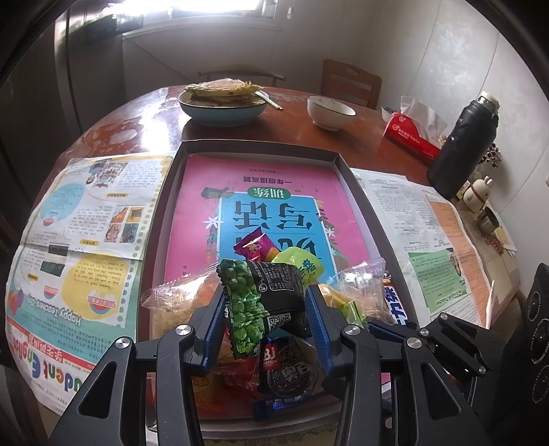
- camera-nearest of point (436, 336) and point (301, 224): point (436, 336)
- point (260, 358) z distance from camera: 13 cm
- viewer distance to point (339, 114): 37 cm
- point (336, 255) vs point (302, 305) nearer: point (302, 305)
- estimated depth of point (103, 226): 19 cm
